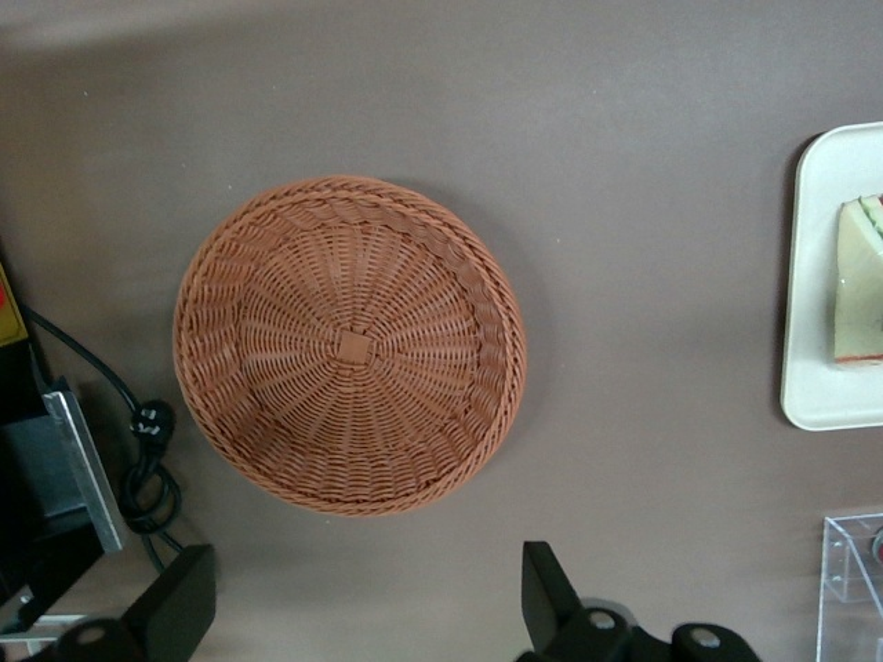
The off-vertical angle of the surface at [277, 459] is 33 deg.
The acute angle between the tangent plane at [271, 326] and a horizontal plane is 7 deg.
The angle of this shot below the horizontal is 75 deg.
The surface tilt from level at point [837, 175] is 1 deg.
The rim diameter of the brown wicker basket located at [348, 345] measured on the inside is 10.7 inches.
